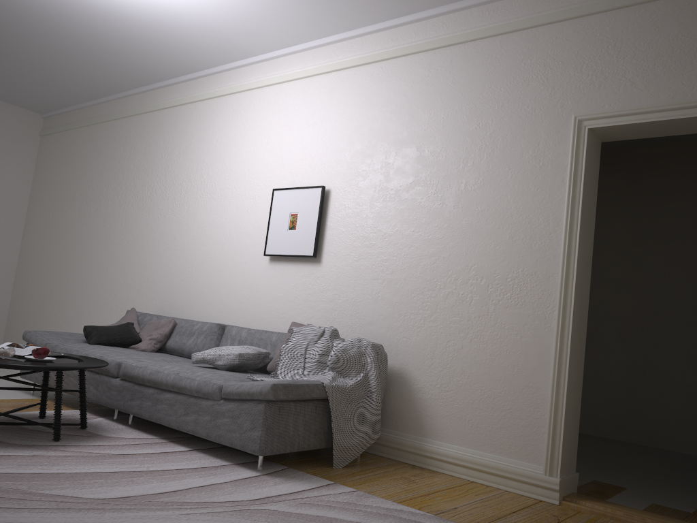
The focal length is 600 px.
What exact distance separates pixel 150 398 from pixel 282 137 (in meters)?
2.48

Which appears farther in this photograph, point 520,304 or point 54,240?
point 54,240

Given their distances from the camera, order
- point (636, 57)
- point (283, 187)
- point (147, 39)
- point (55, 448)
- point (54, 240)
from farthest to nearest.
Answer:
point (54, 240) → point (147, 39) → point (283, 187) → point (636, 57) → point (55, 448)

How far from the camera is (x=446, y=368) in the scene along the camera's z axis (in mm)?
3923

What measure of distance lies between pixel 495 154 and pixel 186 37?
10.1 feet

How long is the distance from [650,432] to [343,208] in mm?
4052

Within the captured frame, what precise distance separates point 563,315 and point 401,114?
6.35 feet

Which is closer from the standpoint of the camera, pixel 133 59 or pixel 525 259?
pixel 525 259

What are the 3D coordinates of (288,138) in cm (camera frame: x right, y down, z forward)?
(-73, -106, 519)

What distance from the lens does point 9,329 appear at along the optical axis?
309 inches

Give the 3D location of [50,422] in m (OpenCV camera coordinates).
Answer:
(-2.07, 1.03, 3.88)

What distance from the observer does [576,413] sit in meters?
3.57

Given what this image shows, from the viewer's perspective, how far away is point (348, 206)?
4.65 m

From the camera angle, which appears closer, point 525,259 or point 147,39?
point 525,259

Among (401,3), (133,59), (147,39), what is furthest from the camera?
(133,59)

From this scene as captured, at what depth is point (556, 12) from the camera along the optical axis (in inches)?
150

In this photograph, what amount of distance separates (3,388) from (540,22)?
157 inches

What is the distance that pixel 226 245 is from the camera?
5464 millimetres

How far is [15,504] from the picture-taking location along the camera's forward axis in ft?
7.69

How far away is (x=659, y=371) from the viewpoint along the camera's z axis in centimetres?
623

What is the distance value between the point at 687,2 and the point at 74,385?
4.73m

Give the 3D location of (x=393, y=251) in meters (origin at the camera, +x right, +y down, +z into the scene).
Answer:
(0.15, -0.08, 4.33)

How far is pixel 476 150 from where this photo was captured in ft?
13.3
